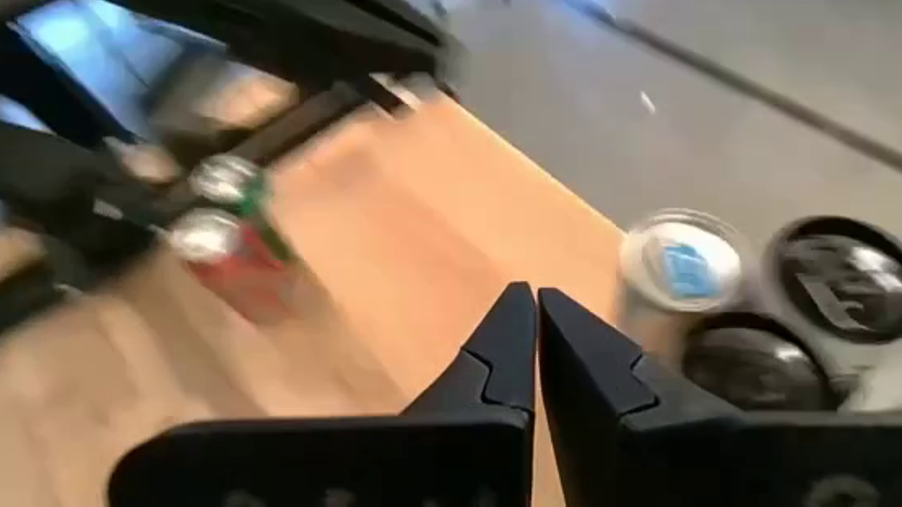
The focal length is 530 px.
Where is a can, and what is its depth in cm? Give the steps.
Pixel: (683, 262)
Opposite edges: (621, 261), (746, 261)
Size in pixels = 746 - 621 = 125 px
Actual size ~ 5.1 cm
Depth = focal length * actual size / size in pixels = 530 * 5.1 / 125 = 21.6 cm
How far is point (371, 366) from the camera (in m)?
0.51
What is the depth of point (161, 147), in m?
0.70
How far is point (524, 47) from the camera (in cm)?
210.5
